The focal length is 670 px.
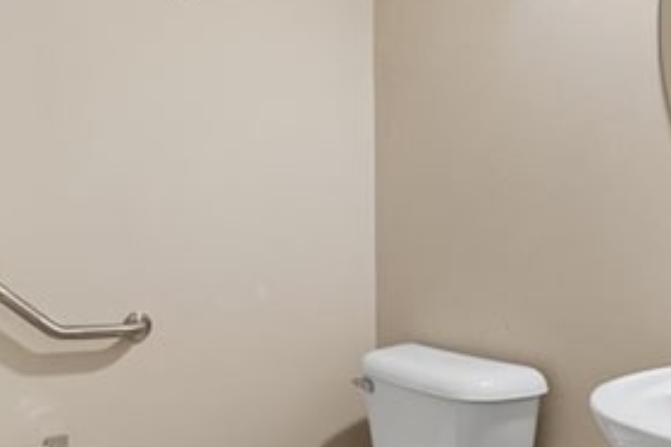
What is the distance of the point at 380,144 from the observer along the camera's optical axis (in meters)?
1.88

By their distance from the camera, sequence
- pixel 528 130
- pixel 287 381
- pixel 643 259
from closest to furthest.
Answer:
pixel 643 259, pixel 528 130, pixel 287 381

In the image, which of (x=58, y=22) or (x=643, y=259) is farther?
(x=58, y=22)

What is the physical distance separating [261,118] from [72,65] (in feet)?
1.52

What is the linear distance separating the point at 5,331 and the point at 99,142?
0.45 m

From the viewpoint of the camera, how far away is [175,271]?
5.18 feet

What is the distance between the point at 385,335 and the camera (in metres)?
1.83

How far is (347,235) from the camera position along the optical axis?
6.05 feet

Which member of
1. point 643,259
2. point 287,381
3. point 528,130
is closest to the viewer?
point 643,259

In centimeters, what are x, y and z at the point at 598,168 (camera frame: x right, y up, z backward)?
(51, 10, -132)

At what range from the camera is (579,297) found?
4.40ft

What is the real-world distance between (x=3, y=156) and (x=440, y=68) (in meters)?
1.02

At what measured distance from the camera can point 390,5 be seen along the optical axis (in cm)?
187

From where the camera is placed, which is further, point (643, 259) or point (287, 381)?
point (287, 381)

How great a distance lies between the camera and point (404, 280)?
5.83 feet

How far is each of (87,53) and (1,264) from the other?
0.49 meters

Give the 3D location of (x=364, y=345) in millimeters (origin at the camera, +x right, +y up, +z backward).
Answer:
(77, -341, -1850)

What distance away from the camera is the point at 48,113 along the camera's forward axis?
144 centimetres

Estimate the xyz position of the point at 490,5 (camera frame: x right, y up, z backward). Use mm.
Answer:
(348, 486, -1567)

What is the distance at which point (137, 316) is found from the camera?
1510 millimetres

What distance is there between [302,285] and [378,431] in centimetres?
44

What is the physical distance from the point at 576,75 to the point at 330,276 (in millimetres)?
788

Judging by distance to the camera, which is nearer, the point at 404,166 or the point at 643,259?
the point at 643,259
